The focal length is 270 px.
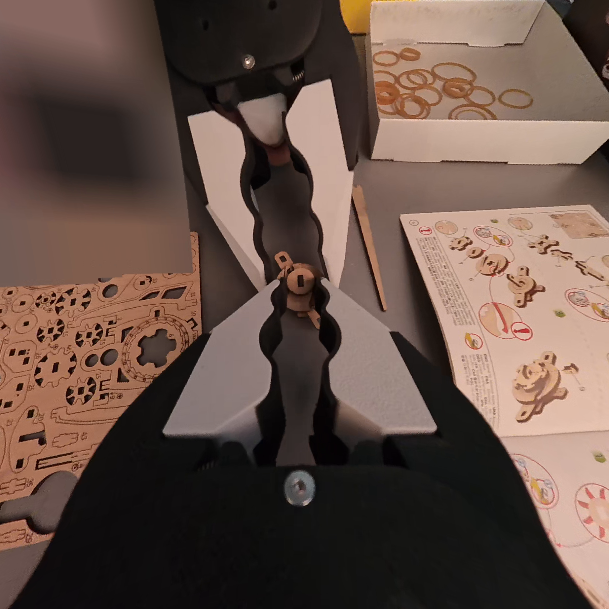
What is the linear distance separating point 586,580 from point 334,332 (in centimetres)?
15.4

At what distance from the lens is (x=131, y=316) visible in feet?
0.554

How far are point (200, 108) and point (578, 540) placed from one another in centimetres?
26.3

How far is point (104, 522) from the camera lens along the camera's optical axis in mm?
49

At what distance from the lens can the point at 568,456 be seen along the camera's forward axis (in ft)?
0.432

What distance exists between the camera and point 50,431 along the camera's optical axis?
14.3cm

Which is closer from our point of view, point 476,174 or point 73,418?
point 73,418

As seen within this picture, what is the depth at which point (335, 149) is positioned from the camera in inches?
5.04

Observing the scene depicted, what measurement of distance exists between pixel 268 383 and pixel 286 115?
0.401 ft

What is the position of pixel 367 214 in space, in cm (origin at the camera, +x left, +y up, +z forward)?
(-4.8, 6.8, 20.0)

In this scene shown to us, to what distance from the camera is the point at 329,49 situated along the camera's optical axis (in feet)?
0.389

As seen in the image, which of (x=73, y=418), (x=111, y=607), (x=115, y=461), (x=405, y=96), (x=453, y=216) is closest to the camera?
(x=111, y=607)

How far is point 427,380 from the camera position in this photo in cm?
7.7

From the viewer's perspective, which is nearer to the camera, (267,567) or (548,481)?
(267,567)

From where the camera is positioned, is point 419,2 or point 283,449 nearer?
point 283,449

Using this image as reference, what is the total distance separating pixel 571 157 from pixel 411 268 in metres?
0.165

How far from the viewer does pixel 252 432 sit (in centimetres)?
7.0

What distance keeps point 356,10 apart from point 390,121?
0.665 ft

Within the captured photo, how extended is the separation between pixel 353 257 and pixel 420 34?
288mm

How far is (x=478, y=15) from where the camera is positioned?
0.266 metres

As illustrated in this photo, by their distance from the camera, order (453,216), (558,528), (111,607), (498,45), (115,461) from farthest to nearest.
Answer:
(498,45), (453,216), (558,528), (115,461), (111,607)

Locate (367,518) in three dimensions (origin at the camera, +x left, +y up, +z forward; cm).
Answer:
(-1.1, -3.7, 4.6)

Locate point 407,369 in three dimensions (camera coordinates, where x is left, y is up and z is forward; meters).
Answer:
(-0.031, -0.020, 0.080)
